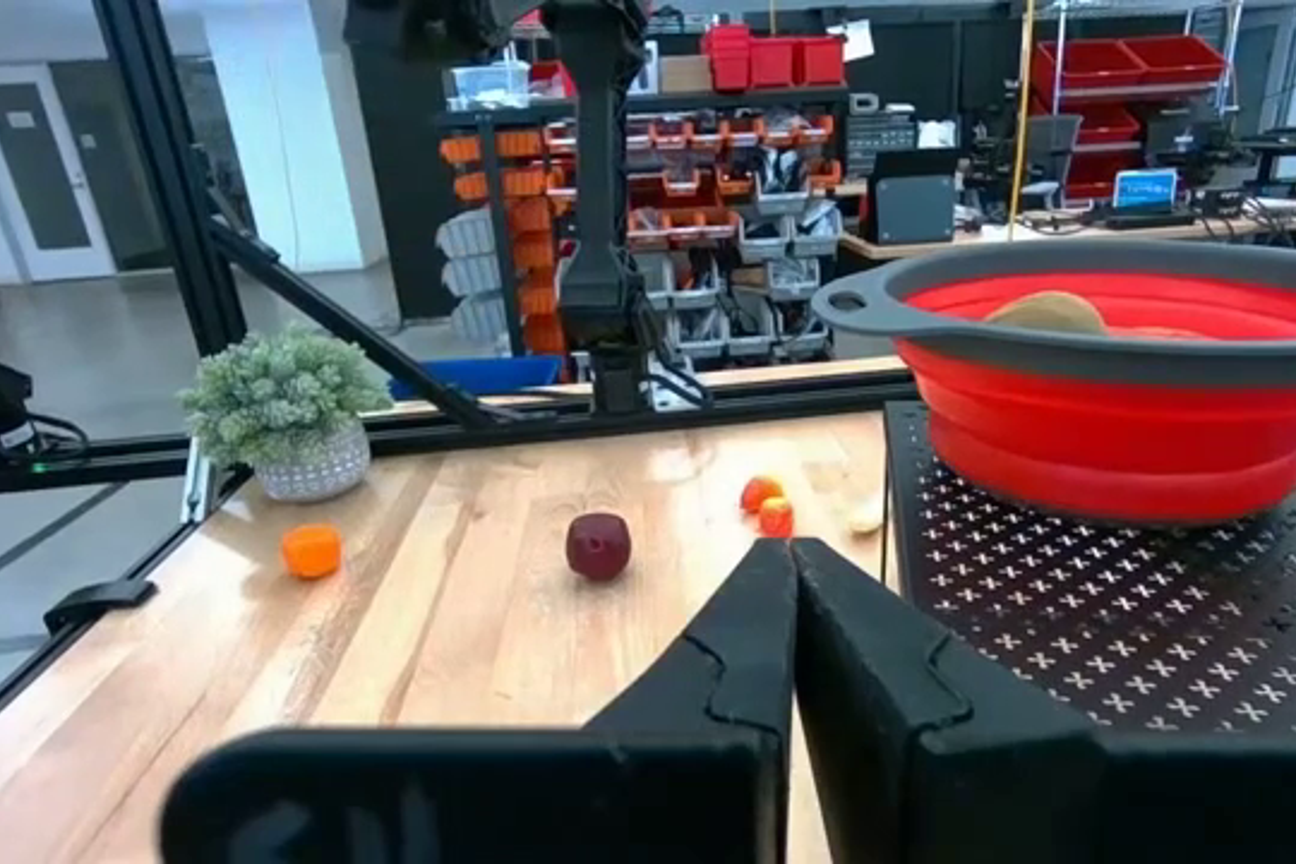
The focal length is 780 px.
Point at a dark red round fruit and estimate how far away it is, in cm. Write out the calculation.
Pixel: (598, 546)
Opposite edges: (597, 512), (597, 582)
Size in the image = 582 - 512 = 70 px
Actual size: about 4.7 cm
Distance = focal length * actual size / size in the image = 780 * 4.7 / 70 = 52.4 cm
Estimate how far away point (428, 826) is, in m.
0.033
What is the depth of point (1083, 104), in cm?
448.5
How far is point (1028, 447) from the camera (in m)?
0.276
